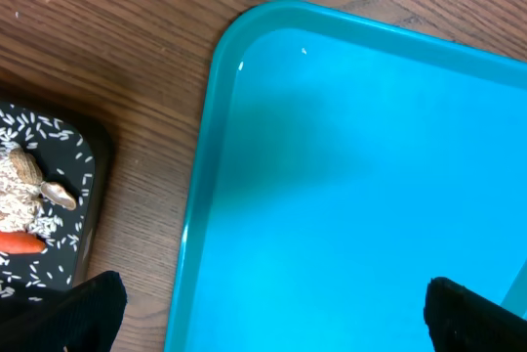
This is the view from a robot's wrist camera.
Does the teal tray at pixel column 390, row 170 appear on the left or right relative to the tool tip? Right
tcp to the teal tray along the approach axis, how far
(in m) 0.146 m
